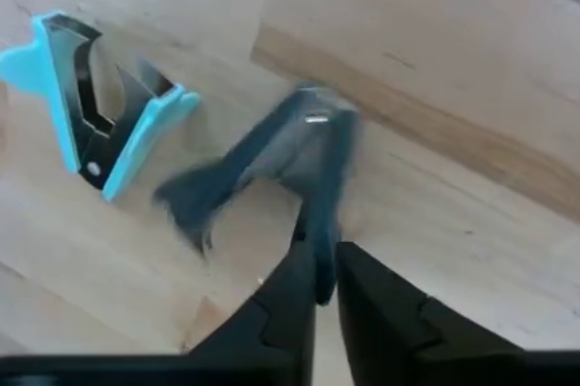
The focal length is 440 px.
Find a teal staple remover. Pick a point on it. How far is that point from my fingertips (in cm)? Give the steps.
Where the fingertips would meet: at (334, 265), depth ≈ 10.9 cm
Teal staple remover: at (47, 67), depth ≈ 11.8 cm
Forward = object depth − fingertip depth = 11.8 − 10.9 = 0.9 cm
Right of the fingertips ≈ -7.7 cm
Down from the fingertips ≈ -5.2 cm
Total distance = √(forward² + right² + down²) = √(0.9² + (-7.7)² + (-5.2)²) = 9.3 cm
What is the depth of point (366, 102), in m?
0.12
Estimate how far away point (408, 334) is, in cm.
6.3
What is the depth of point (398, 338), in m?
0.06
